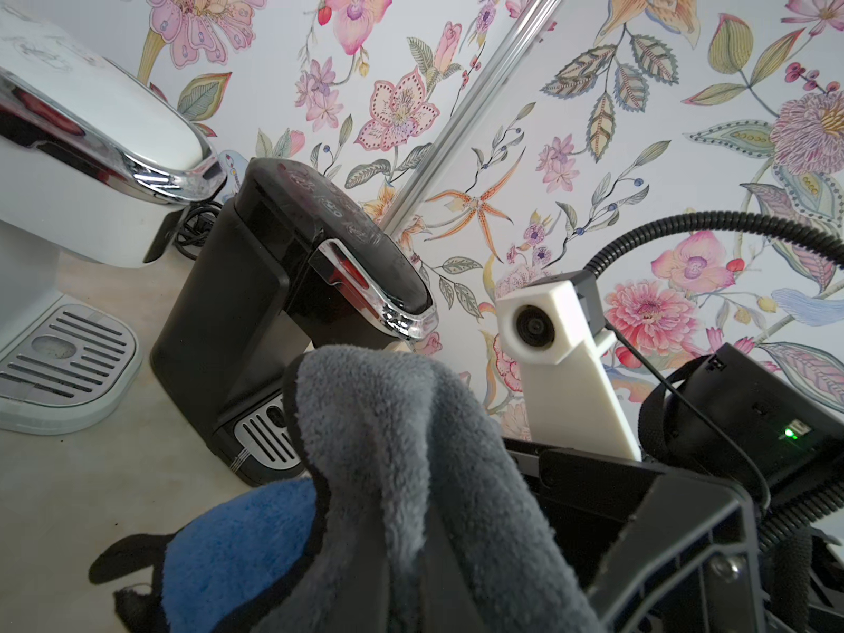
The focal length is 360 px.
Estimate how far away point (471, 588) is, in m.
0.067
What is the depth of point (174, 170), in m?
0.210
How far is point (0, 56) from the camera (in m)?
0.168
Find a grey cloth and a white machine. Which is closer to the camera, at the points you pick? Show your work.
Grey cloth: at (400, 438), depth ≈ 7.8 cm
White machine: at (48, 156), depth ≈ 18.5 cm
Compare the depths: 7.8 < 18.5
Closer: grey cloth
